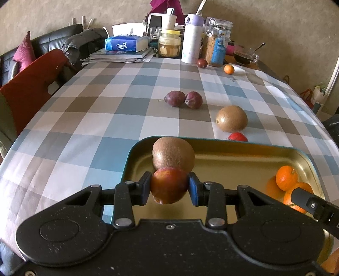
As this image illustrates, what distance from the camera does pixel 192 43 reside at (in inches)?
19.15

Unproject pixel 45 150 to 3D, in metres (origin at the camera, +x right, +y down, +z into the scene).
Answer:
(-0.222, 0.022, 0.216)

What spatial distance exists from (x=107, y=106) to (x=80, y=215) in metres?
0.290

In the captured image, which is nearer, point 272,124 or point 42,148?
point 42,148

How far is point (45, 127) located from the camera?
256 millimetres

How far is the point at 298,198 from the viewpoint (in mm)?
121

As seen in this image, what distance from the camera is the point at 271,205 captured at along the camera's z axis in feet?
0.209

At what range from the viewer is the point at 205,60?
1.644 feet

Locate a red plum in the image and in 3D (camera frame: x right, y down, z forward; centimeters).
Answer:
[170, 184], at (-0.1, 3.7, 12.4)

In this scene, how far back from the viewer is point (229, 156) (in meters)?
0.233

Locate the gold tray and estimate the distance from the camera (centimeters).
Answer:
[244, 155], 23.4 centimeters

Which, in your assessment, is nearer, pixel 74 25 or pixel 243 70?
pixel 243 70

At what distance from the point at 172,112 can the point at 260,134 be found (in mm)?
188

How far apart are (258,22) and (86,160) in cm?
191.8

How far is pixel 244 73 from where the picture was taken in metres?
0.524

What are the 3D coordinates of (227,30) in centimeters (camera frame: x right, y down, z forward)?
(20.3, -38.3, 44.4)

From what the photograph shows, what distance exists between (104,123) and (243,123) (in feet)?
0.836

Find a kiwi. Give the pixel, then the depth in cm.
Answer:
(173, 154), 18.5 cm

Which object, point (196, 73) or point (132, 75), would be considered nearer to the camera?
point (132, 75)

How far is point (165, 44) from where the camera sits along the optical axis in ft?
1.763
